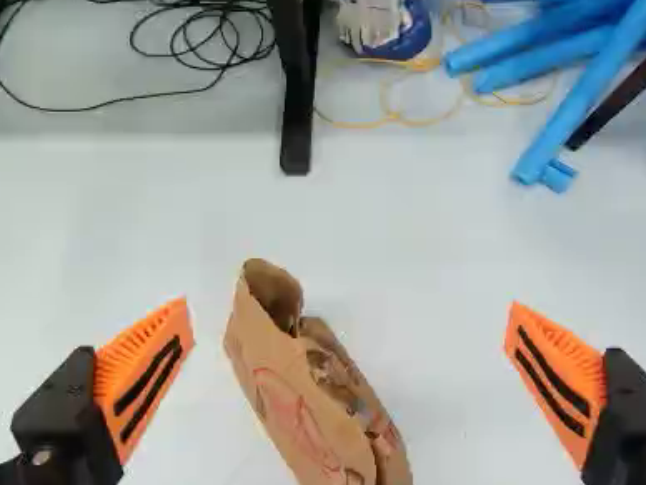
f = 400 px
Need depth of the brown paper bag at column 300, row 420 from the camera. Give it in cm. 55.5 cm.
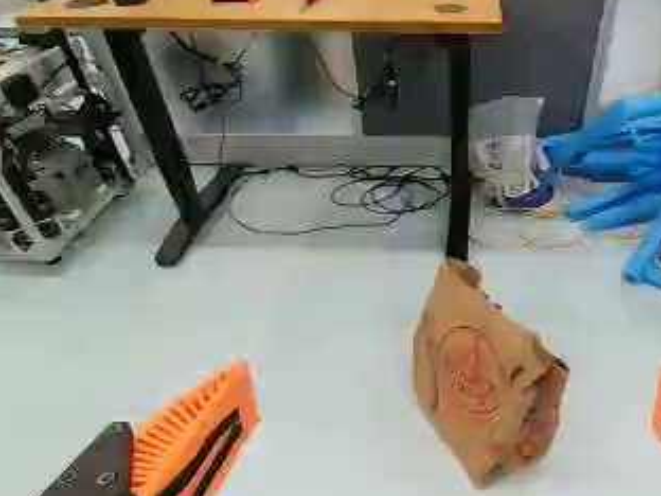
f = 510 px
Need depth of the point at column 407, row 378 from the camera. Give it in cm. 120.8 cm.
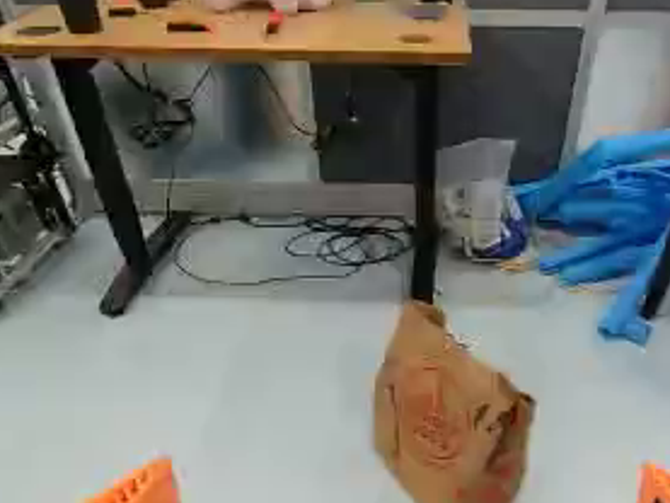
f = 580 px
Need depth of the crumpled brown paper bag at column 451, row 419 from the camera. Give it in cm. 102.6 cm.
